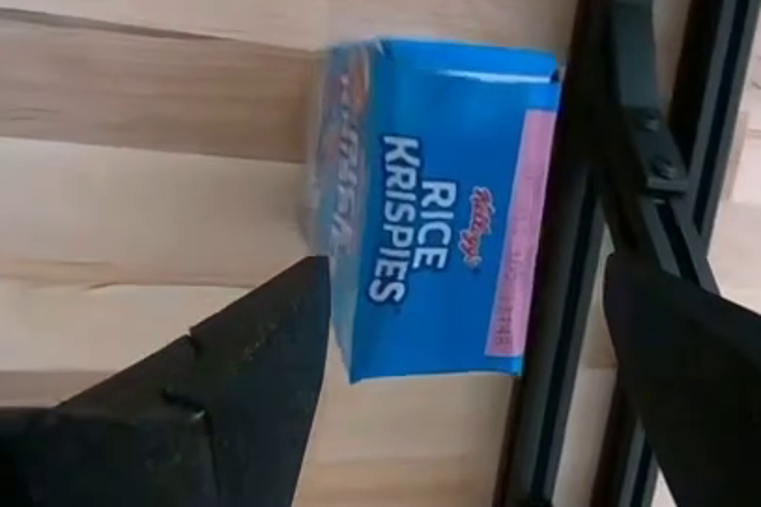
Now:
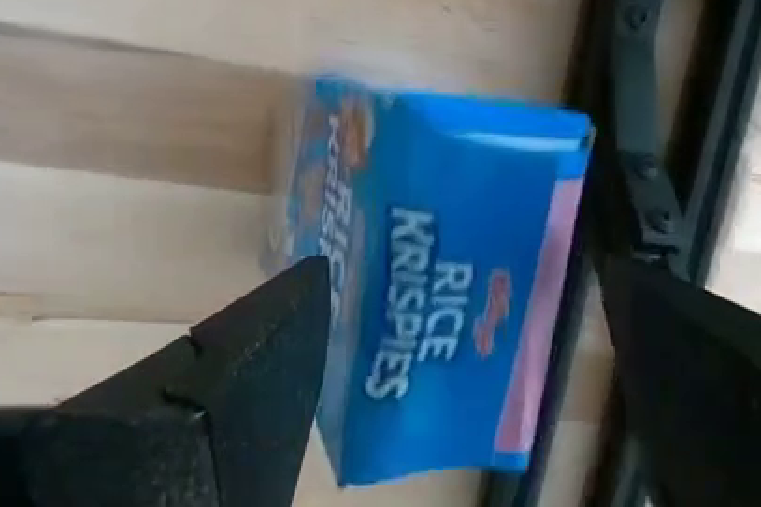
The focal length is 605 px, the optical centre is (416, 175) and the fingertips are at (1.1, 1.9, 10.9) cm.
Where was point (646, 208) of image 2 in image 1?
[648, 156]
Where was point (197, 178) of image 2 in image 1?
[234, 150]
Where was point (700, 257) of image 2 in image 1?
[705, 204]
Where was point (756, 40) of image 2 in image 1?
[747, 2]
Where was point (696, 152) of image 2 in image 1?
[696, 108]
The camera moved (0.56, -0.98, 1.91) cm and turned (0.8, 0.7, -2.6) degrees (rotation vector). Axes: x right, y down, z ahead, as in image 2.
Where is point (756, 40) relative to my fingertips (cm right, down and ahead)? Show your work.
In image 1: (747, 2)
Lens distortion: small, but the point shifts too little to triangulate reliably
Estimated depth ~ 24.7 cm
Right of the camera = (x - centre x) * depth / focal length = (756 - 416) * 24.7 / 605 = 13.9 cm
Down from the camera = (y - centre y) * depth / focal length = (40 - 175) * 24.7 / 605 = -5.5 cm
From the fingertips = (right, down, depth) - fingertips = (13.9, -5.5, 24.7) - (1.1, 1.9, 10.9) = (12.8, -7.4, 13.8) cm
Is that point where the fingertips would close? no
